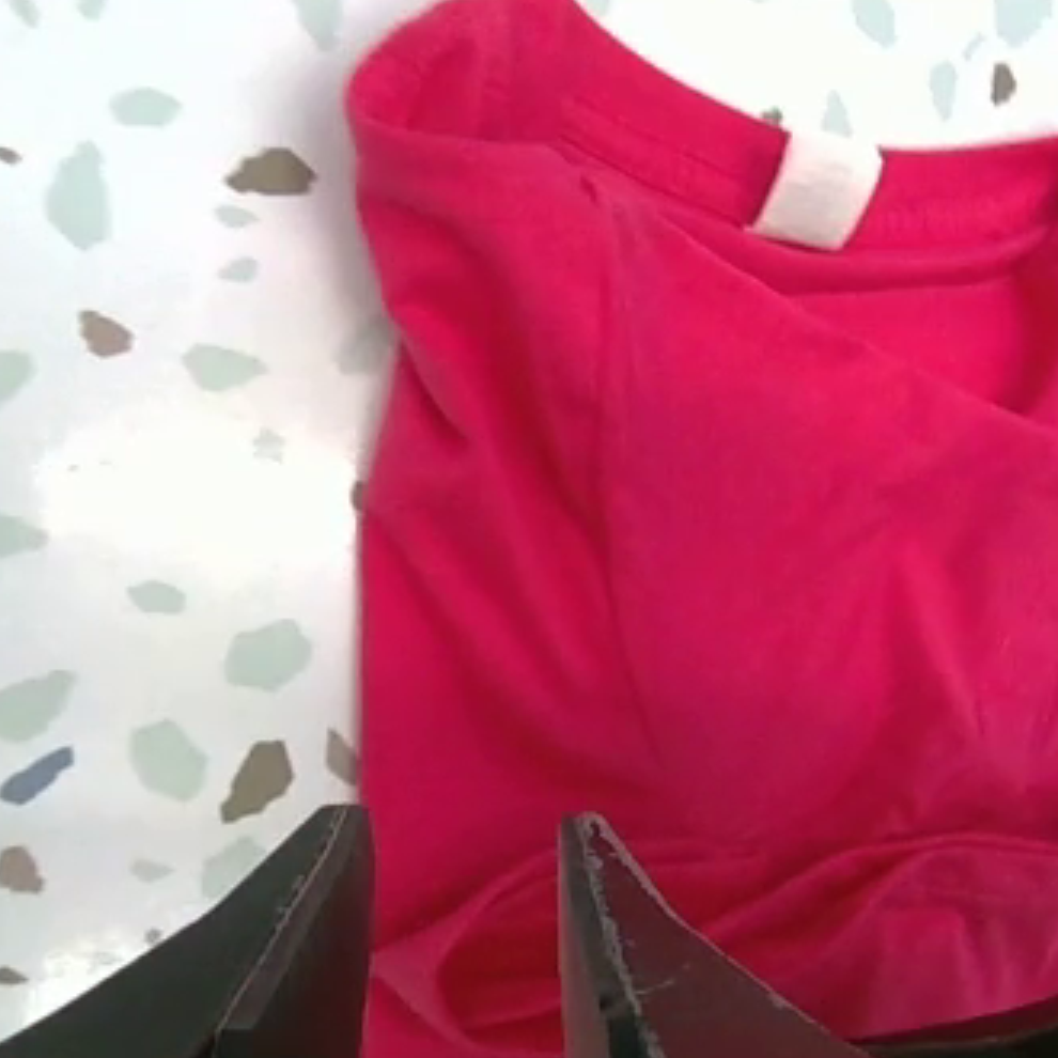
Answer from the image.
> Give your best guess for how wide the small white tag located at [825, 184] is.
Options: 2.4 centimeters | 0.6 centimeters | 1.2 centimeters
2.4 centimeters
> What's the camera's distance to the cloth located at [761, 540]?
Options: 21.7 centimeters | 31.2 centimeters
31.2 centimeters
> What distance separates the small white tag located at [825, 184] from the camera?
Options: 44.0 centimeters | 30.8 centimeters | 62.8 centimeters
30.8 centimeters
